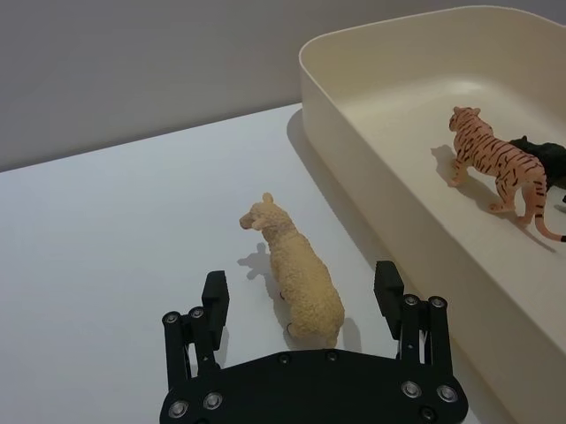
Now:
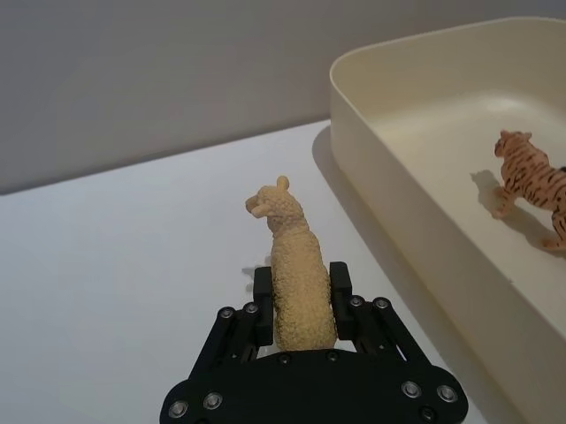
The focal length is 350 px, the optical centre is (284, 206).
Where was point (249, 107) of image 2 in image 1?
[226, 91]
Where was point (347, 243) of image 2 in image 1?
[317, 212]
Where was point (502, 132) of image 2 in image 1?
[455, 109]
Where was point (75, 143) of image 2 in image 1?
[62, 127]
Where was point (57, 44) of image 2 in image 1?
[42, 31]
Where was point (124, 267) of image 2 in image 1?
[112, 237]
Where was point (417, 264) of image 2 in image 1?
[378, 225]
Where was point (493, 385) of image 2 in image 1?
hidden
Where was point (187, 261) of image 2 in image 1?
[171, 231]
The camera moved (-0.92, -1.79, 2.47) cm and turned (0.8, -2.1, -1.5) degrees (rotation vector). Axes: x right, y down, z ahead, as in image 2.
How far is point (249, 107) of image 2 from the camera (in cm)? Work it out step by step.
In image 1: (226, 91)
Lens distortion: small
Corrected for the turn = (226, 91) rotated by (-0.8, 2.1, 1.5) degrees = (242, 96)
Disparity in y = 96 − 107 = -11 px
Pixels from centre = 96 − 206 = -110 px
Depth = (focal length × move down − pixels from centre × move ahead) / disparity = (350 × (-1.79) − (-110) × 2.47) / (-11) = (-626.5 − (-271.7)) / (-11) = -354.8 / (-11) = 32.3 cm
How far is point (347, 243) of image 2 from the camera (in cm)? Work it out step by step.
In image 1: (317, 212)
Lens distortion: small
Corrected for the turn = (317, 212) rotated by (-0.8, 2.1, 1.5) degrees = (330, 218)
Disparity in y = 218 − 243 = -25 px
Pixels from centre = 218 − 206 = 12 px
Depth = (focal length × move down − pixels from centre × move ahead) / disparity = (350 × (-1.79) − 12 × 2.47) / (-25) = (-626.5 − 29.64) / (-25) = -656.14 / (-25) = 26.2 cm
